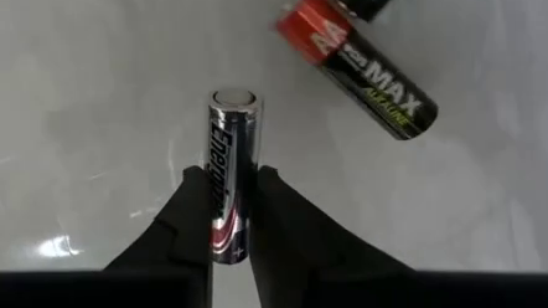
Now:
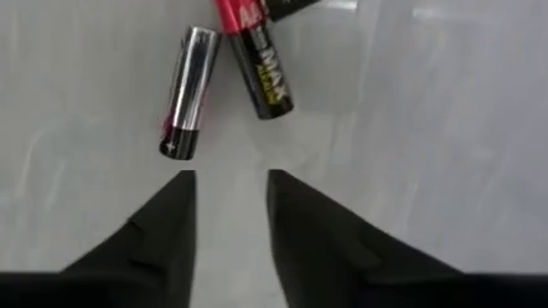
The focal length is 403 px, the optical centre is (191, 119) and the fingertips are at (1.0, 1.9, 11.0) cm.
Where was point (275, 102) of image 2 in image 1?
[408, 119]
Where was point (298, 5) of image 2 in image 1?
out of view
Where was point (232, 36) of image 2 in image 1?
[320, 66]
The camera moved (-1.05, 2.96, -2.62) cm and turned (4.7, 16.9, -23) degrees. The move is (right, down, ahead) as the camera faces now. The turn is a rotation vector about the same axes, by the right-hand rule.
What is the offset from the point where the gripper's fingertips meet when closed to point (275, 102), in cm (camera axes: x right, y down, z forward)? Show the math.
In image 1: (408, 119)
Lens distortion: small
Without the rotation = (408, 119) rotated by (-4.7, -16.9, 23) degrees = (255, 205)
Parallax in y = 205 - 102 = 103 px
Pixels from centre = 205 - 119 = 86 px
Depth = (focal length * move down - pixels from centre * move ahead) / parallax = (403 * 2.96 - 86 * (-2.62)) / 103 = (1192.88 - (-225.32)) / 103 = 1418.2 / 103 = 13.8 cm
Right of the camera = (x - centre x) * depth / focal length = (275 - 191) * 13.8 / 403 = 2.9 cm
Down from the camera = (y - centre y) * depth / focal length = (102 - 119) * 13.8 / 403 = -0.6 cm
Offset = (right, down, depth) - fingertips = (2.9, -0.6, 13.8) - (1.0, 1.9, 11.0) = (1.9, -2.5, 2.8) cm
Between the fingers? no
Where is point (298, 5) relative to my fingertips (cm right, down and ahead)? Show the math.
In image 1: out of view, so can't triangulate
Depth ≈ 12.7 cm
Right of the camera = (x - centre x) * depth / focal length = (298 - 191) * 12.7 / 403 = 3.4 cm
Down from the camera = (y - centre y) * depth / focal length = (5 - 119) * 12.7 / 403 = -3.6 cm
Offset = (right, down, depth) - fingertips = (3.4, -3.6, 12.7) - (1.0, 1.9, 11.0) = (2.4, -5.5, 1.7) cm
Between the fingers? no
